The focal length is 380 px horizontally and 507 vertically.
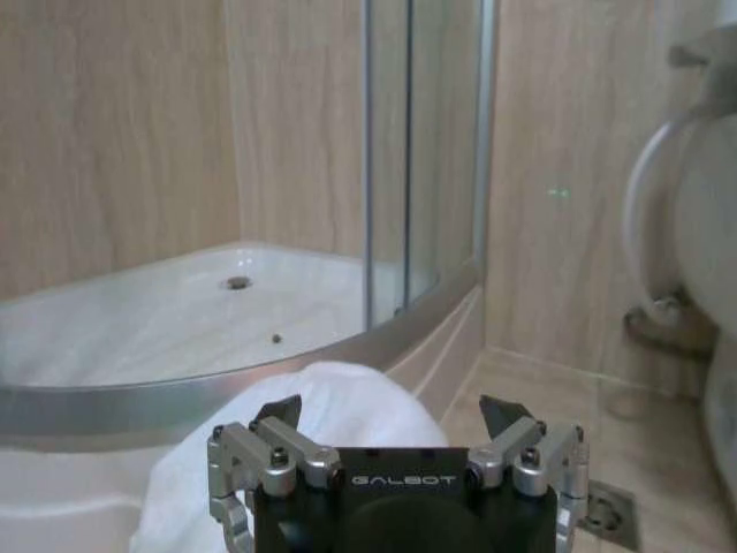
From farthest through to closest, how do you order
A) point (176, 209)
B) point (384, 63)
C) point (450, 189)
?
point (176, 209) → point (450, 189) → point (384, 63)

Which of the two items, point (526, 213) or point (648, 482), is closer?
point (648, 482)

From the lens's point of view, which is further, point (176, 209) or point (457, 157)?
point (176, 209)

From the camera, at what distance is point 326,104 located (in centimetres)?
99.8

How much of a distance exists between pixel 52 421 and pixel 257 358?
0.296m

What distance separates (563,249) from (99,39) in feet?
3.650

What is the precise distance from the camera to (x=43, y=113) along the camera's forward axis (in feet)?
2.614

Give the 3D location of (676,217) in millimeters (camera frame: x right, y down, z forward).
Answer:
(452, -67, 551)

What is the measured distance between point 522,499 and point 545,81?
78.7cm

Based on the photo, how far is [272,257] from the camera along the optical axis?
113.5 cm

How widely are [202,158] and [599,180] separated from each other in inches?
41.36

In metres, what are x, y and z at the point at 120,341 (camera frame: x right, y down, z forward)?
(-0.502, 0.096, 0.737)

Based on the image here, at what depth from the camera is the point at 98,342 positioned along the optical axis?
72.9 cm

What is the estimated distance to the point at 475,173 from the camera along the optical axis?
0.822m

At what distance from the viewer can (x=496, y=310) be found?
0.873 m

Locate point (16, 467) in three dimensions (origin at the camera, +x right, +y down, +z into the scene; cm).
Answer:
(-41.2, 16.6, 43.0)

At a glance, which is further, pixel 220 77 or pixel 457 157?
pixel 220 77

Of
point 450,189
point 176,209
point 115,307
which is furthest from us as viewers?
point 176,209

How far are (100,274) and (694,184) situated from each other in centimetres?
118.9

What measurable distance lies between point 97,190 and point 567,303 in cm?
110.7

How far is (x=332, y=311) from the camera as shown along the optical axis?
32.88 inches

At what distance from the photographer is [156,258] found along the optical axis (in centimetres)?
104.4

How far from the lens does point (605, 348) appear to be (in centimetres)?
76.9
